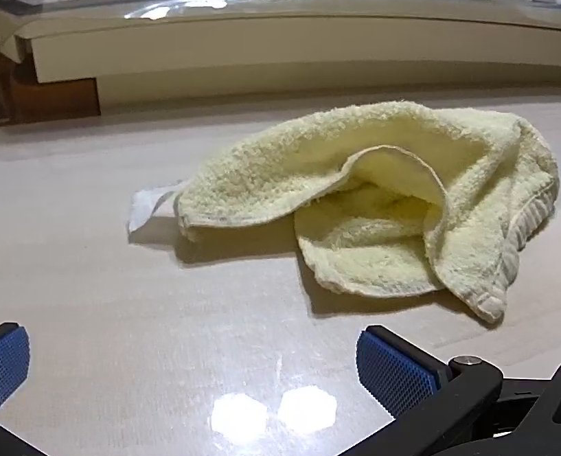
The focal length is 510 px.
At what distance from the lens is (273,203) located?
0.872 ft

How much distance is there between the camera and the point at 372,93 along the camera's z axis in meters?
0.445

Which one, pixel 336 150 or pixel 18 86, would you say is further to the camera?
pixel 18 86

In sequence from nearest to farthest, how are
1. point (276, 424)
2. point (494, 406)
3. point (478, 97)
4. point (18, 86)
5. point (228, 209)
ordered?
point (494, 406), point (276, 424), point (228, 209), point (18, 86), point (478, 97)

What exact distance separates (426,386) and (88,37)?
34.8 centimetres

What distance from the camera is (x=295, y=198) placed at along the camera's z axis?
0.265 meters

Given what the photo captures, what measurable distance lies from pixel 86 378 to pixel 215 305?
7.3cm

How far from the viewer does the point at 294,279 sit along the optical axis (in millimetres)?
268

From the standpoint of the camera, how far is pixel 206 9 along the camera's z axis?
360 mm

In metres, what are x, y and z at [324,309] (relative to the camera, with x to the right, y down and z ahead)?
(0.022, 0.040, 0.255)

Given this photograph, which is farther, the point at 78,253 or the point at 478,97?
the point at 478,97

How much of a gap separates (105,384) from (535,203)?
0.891 feet

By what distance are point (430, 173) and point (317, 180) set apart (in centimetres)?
6.0

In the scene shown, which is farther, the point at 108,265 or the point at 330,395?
the point at 108,265

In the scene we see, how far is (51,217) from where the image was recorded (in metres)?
0.289

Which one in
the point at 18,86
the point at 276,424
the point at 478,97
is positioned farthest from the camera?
the point at 478,97

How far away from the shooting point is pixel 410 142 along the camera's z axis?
0.921 ft

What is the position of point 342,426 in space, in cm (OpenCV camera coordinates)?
(2.9, 8.4, 20.8)

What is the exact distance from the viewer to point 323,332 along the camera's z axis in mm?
244

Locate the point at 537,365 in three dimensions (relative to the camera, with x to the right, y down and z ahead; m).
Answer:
(0.137, 0.071, 0.238)

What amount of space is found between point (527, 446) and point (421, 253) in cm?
21.7

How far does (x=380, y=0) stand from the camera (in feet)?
1.291

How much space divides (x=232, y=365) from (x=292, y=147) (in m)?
0.114
